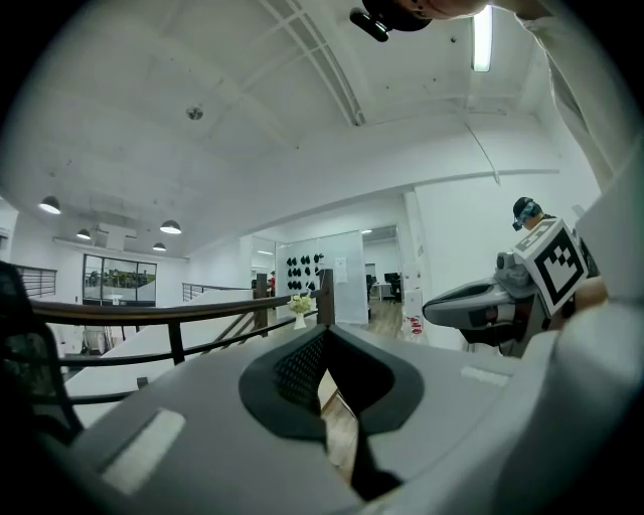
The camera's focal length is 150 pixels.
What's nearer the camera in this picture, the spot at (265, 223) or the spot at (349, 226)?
The spot at (265, 223)
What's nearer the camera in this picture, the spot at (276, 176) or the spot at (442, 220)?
The spot at (442, 220)
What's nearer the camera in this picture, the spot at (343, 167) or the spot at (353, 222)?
The spot at (343, 167)
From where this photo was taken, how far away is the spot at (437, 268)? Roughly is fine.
About 1.4 meters
